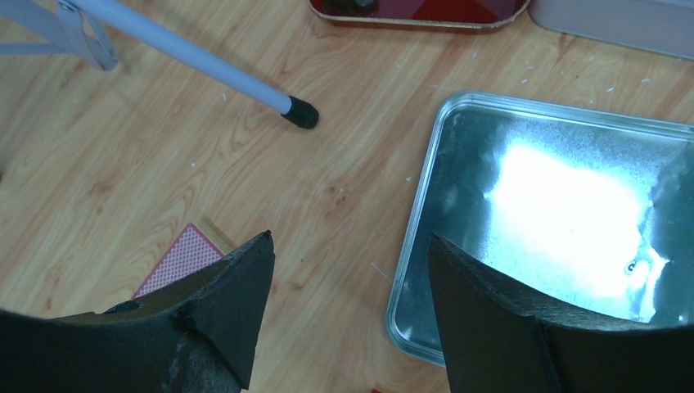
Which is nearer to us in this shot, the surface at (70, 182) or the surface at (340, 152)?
The surface at (340, 152) is closest.
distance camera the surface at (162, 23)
331 millimeters from the camera.
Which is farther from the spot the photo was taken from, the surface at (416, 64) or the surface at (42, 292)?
The surface at (42, 292), I'd say.
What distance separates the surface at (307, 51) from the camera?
I'd estimate 293 millimeters.
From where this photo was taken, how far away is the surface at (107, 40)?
Estimated at 289 millimeters.
